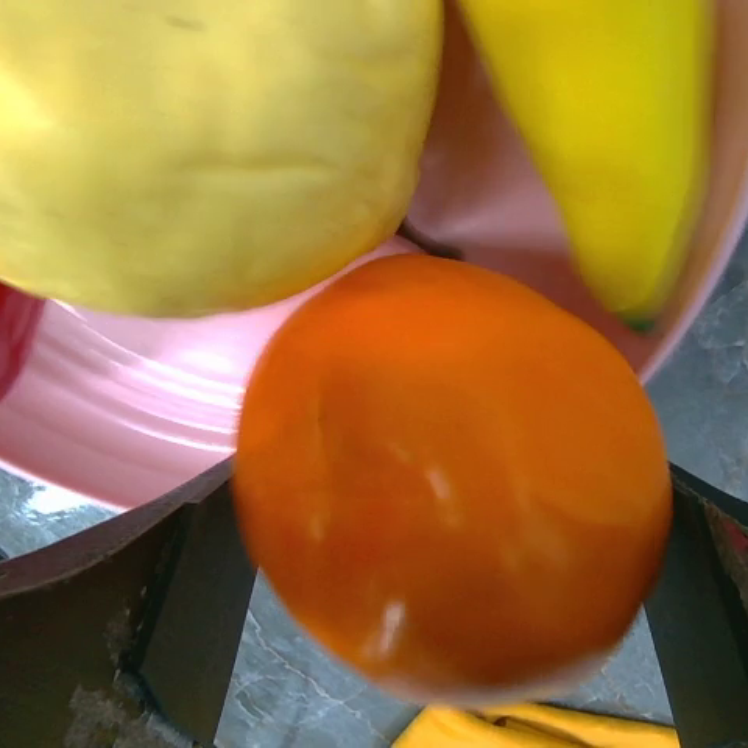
Q1. If one person said the banana seen at x=602, y=81 is left of the yellow fruit seen at x=169, y=156 and another said the yellow fruit seen at x=169, y=156 is left of the banana seen at x=602, y=81, which claim would be right, the second claim or the first claim? Answer in JSON.
A1. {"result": "the second claim"}

Q2. If I'm looking into the lens and want the banana seen at x=602, y=81 moved next to the yellow fruit seen at x=169, y=156, do I move it to my right or left? Answer in JSON.
A2. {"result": "right"}

Q3. Turning the image 90 degrees clockwise, in which half would the pink plate seen at x=120, y=409 land, top or bottom? Answer in JSON.
A3. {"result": "top"}

